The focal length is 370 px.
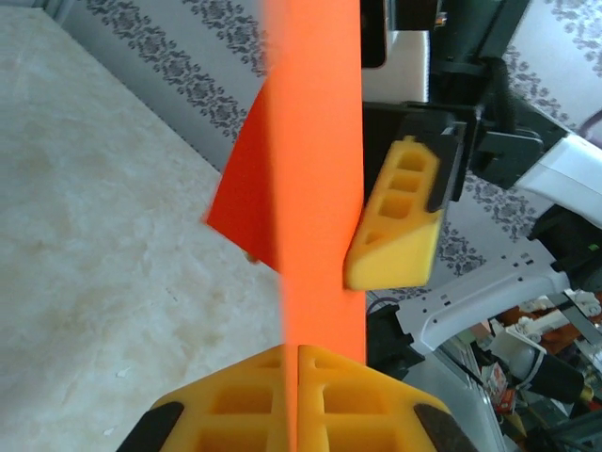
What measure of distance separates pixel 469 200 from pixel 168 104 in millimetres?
621

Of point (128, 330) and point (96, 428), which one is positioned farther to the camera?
point (128, 330)

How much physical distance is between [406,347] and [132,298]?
334 millimetres

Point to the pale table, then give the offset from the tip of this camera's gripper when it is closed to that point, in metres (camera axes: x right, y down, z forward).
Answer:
(94, 235), offset (-0.232, -0.027, 0.331)

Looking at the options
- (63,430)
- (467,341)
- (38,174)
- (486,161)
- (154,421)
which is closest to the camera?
(154,421)

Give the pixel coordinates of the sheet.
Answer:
(315, 141)

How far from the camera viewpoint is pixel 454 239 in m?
0.746

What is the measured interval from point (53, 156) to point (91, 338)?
244 mm

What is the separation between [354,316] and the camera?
140 millimetres

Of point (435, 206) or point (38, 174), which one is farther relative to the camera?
point (38, 174)

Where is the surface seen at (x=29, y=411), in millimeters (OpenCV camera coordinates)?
(-205, 140, 282)

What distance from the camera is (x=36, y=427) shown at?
10.97 inches

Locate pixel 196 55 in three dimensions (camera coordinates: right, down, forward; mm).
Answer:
(-186, -328, 693)

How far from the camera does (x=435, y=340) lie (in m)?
0.463

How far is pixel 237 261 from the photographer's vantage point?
58.7 cm

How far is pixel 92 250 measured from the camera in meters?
0.411

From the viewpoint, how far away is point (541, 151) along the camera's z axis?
259 mm

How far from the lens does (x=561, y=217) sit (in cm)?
41.4

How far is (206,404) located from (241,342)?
439 mm
